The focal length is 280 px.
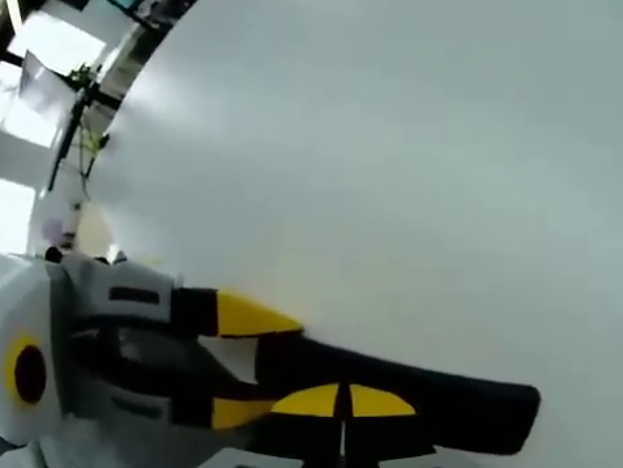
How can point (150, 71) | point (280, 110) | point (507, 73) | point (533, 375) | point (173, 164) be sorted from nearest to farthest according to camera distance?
point (533, 375), point (507, 73), point (280, 110), point (173, 164), point (150, 71)

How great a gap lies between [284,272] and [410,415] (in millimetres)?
113

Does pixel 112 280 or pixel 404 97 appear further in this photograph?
pixel 404 97

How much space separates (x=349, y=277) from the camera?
0.148 metres

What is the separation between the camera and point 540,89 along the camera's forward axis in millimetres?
112

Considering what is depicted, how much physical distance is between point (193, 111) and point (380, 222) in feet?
0.845

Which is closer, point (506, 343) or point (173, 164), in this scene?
point (506, 343)

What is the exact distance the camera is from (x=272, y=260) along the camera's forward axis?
175 mm

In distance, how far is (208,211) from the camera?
0.218 m

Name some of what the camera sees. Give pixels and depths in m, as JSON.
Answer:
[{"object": "remote", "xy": [455, 403], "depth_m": 0.099}]

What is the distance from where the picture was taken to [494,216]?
0.117 m

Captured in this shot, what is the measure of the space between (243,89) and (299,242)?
0.174 meters

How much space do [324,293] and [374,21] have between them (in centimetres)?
22.7

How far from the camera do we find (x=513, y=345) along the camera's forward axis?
0.099 meters

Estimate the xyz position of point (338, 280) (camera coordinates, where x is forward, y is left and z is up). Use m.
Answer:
(0.150, -0.015, -0.026)

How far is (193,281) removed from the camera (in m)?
0.209

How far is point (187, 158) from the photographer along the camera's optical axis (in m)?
0.255

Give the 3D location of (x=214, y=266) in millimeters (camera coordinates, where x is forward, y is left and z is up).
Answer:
(200, 74, -23)
